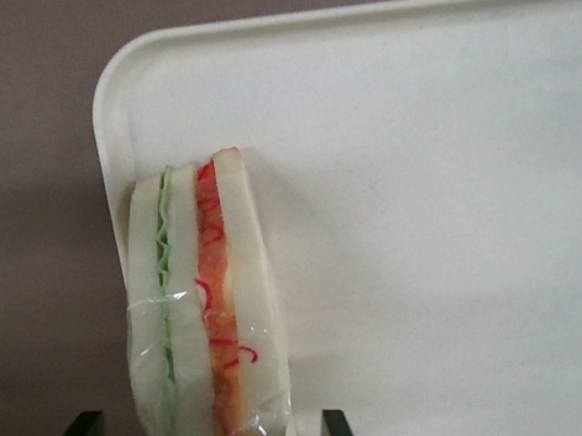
Q1. Order point [17, 162] and the sandwich at pixel [206, 357] by distance to the camera: which is closest?
(1) point [17, 162]
(2) the sandwich at pixel [206, 357]
A1. 2

Q2. Report the point-to-point distance between the sandwich at pixel [206, 357] and point [54, 276].
(1) 107 mm
(2) 227 mm
(3) 51 mm
A2. 1

Q3. How far away does point [54, 276] sit from the point where this was shot?
(1) 121 mm
(2) 215 mm
A3. 2

Q4. Along the viewing direction, how far away is point [62, 27]?
(1) 50 mm
(2) 194 mm
(3) 383 mm
(4) 98 mm
A4. 2

Q5. I'd like the distance from the camera to point [402, 421].
(1) 455 mm
(2) 912 mm
(3) 227 mm
A5. 3

Q6. Pick the farther one: point [190, 371] or point [278, 24].
(1) point [278, 24]
(2) point [190, 371]
A6. 1

Q7. Depth to point [539, 284], please.
(1) 128 mm
(2) 606 mm
(3) 214 mm
(4) 360 mm
A7. 3

Q8. what is distance between point [17, 162] and point [62, 27]
(1) 84 mm
(2) 43 mm
(3) 60 mm
A8. 3

